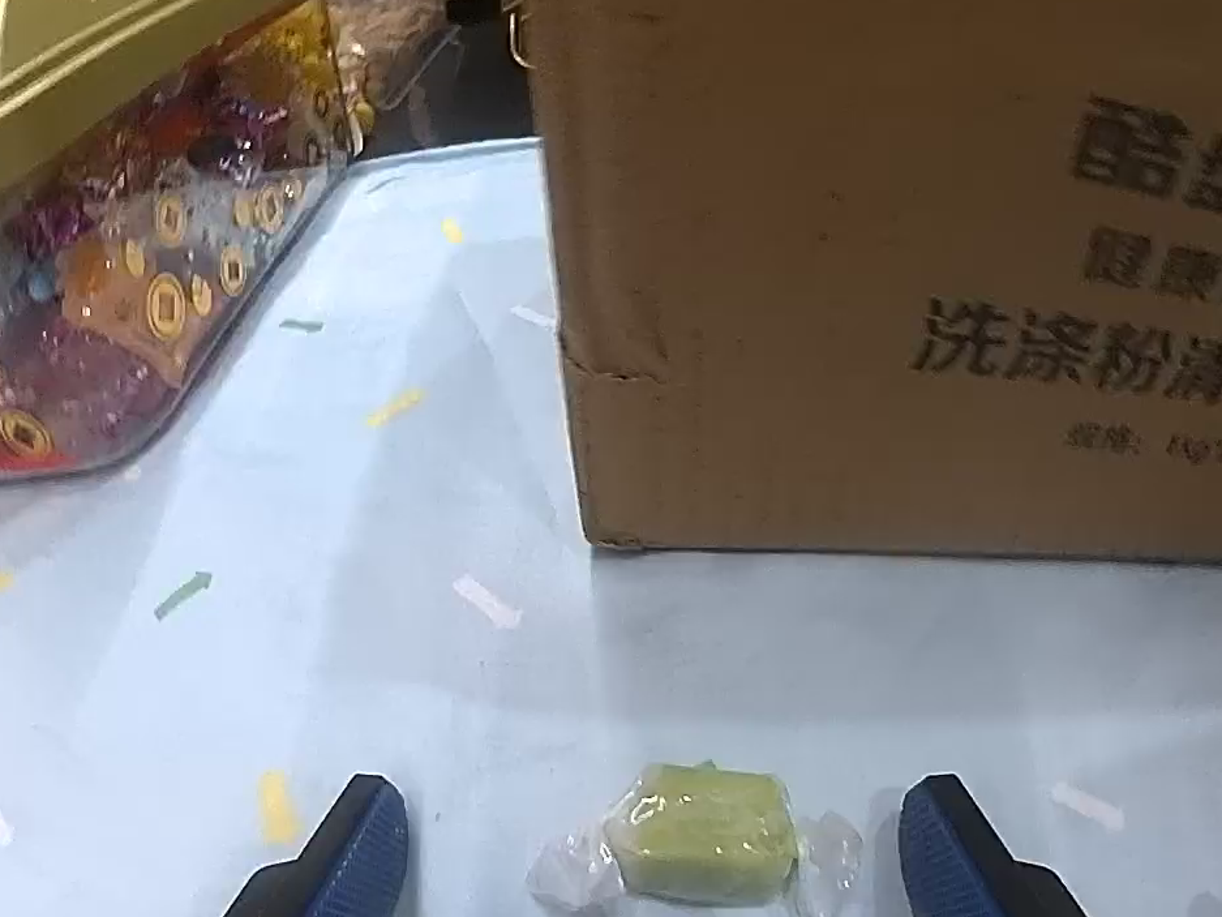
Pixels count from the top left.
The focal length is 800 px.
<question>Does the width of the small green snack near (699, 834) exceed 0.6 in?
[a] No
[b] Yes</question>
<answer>[b] Yes</answer>
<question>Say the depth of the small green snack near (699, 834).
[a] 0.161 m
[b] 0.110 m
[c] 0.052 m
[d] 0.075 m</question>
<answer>[b] 0.110 m</answer>
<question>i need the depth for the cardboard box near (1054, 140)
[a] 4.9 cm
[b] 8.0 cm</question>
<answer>[b] 8.0 cm</answer>
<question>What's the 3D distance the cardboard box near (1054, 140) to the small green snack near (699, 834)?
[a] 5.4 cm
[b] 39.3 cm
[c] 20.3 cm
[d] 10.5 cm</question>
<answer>[d] 10.5 cm</answer>
